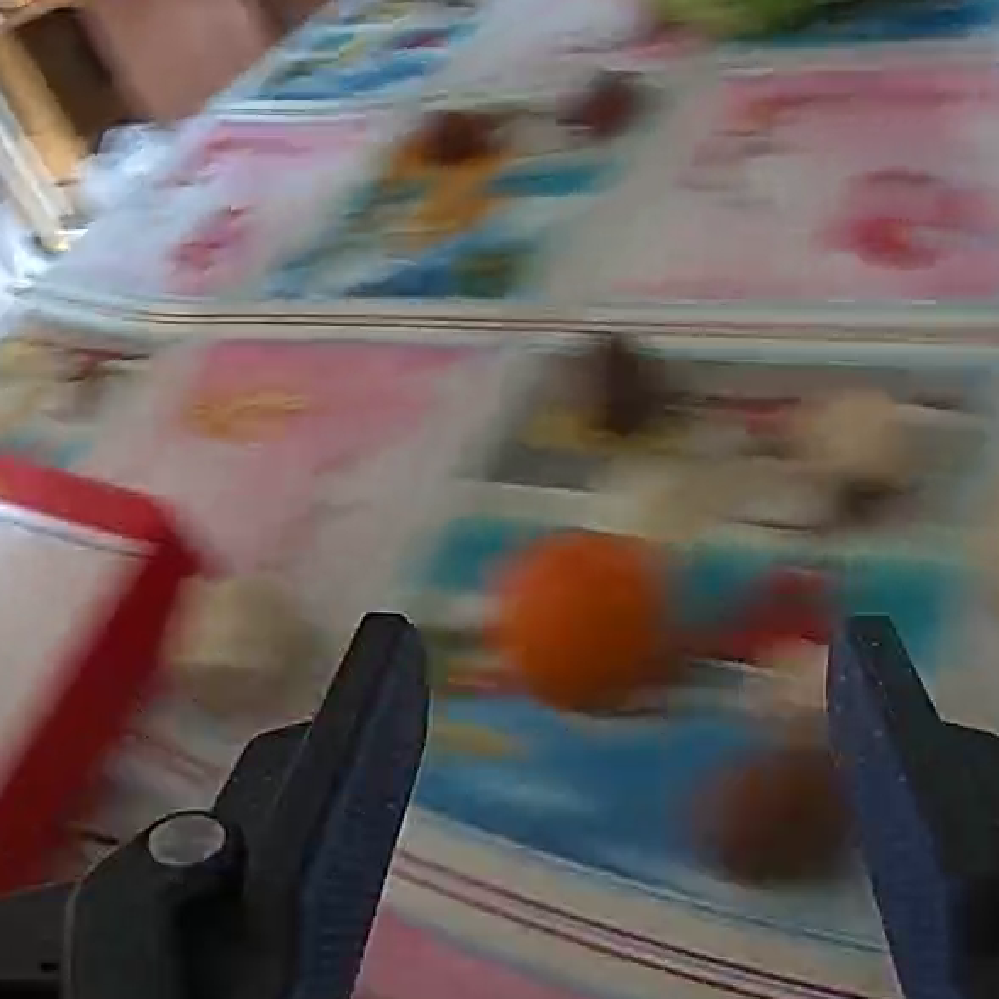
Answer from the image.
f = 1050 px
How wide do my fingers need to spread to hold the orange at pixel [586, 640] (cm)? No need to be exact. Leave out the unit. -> 3
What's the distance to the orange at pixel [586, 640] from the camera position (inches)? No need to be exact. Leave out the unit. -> 7
